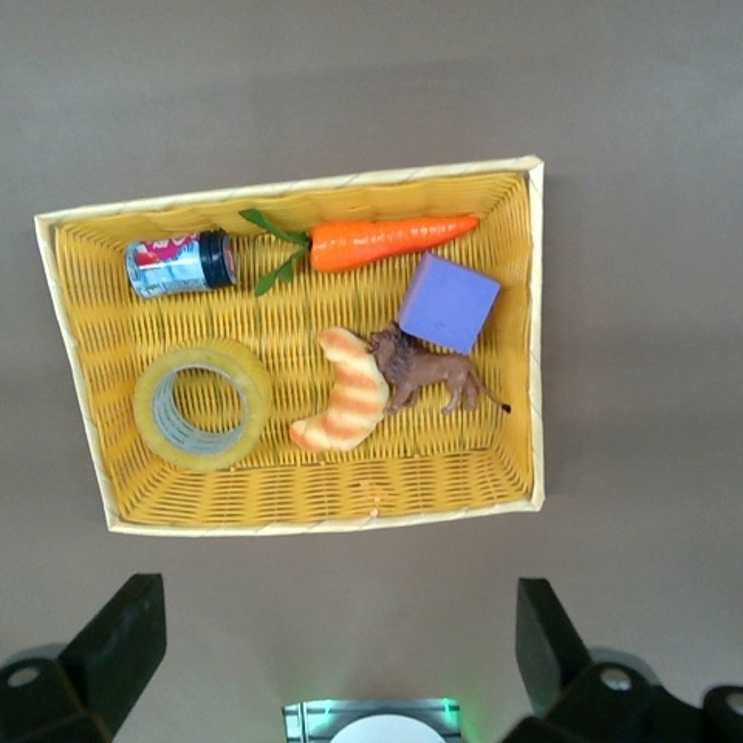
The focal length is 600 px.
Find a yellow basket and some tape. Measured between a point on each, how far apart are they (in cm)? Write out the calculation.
Yellow basket: pixel (429, 465), depth ≈ 55.8 cm
Tape: pixel (194, 449), depth ≈ 52.4 cm
Difference across the image ≈ 20.9 cm
Depth difference = 55.8 - 52.4 = 3.4 cm
Total distance = √(difference across the image² + depth difference²) = √(20.9² + 3.4²) = 21.2 cm
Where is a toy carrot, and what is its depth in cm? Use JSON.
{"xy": [339, 246], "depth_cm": 48.5}
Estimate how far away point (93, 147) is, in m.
0.50
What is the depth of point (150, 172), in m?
0.51
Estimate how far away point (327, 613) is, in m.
0.61
